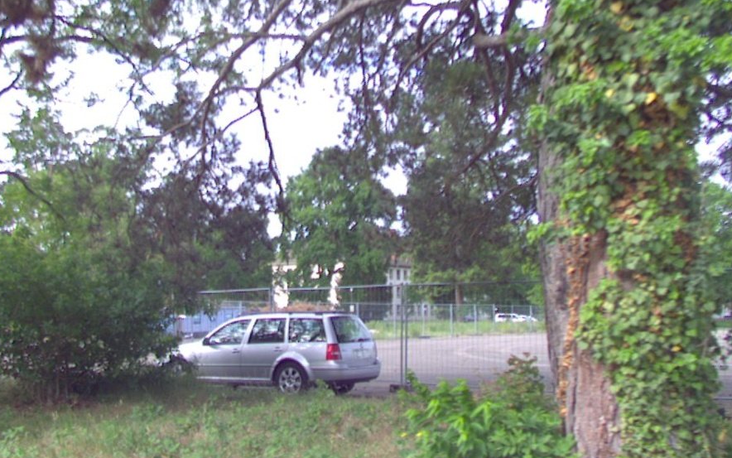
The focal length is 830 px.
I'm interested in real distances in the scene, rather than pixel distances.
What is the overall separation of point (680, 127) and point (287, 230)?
8.56 m

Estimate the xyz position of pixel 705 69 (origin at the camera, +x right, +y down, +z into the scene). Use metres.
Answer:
(1.58, -0.72, 4.27)

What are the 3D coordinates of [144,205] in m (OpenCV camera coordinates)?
(-3.22, -0.33, 11.73)

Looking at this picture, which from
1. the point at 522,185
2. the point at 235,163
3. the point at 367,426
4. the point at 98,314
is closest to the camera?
the point at 367,426

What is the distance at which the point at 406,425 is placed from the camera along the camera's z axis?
8551 mm

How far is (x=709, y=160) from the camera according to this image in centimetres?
450

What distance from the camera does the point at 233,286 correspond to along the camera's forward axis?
11536 millimetres

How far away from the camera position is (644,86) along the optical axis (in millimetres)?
4501

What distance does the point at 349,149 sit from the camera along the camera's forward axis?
13274 mm

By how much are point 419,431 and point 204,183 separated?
5083 mm

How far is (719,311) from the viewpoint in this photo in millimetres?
4493

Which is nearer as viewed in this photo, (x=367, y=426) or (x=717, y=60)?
(x=717, y=60)

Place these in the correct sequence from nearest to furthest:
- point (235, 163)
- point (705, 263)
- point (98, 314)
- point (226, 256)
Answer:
1. point (705, 263)
2. point (98, 314)
3. point (235, 163)
4. point (226, 256)

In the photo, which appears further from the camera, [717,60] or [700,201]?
[700,201]

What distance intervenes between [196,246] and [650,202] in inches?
354

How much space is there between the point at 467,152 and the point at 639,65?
373 inches

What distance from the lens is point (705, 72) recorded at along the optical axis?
4.27 meters

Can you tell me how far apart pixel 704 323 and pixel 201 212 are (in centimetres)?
771

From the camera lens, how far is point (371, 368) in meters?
13.9

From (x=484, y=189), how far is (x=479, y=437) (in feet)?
24.7

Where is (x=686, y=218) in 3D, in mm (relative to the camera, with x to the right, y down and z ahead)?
(1591, -39, 4482)

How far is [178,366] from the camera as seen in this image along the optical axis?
44.2 feet

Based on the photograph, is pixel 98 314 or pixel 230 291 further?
pixel 230 291
